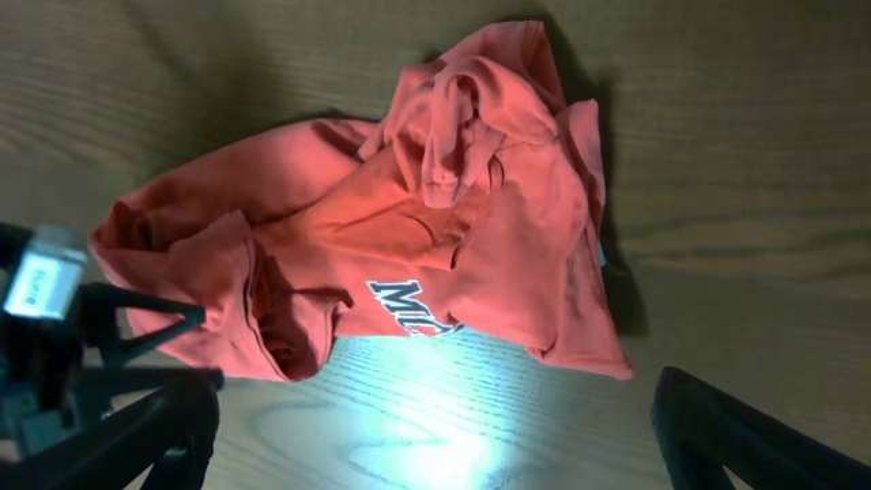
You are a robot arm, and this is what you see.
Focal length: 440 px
### Is the fabric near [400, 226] on the left or right of the gripper as seen in the photo?
left

### How far must I push the gripper forward so the fingertips line up with the fabric? I need it in cm.
22.9

